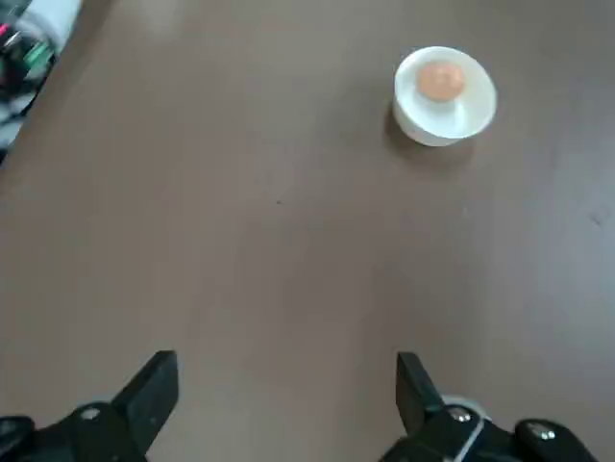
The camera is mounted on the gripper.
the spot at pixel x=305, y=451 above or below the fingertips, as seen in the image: below
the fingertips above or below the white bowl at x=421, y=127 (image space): below
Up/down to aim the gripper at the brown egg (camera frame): up
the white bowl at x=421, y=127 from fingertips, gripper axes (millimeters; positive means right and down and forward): [129, -138, 280]
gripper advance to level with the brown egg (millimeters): 311
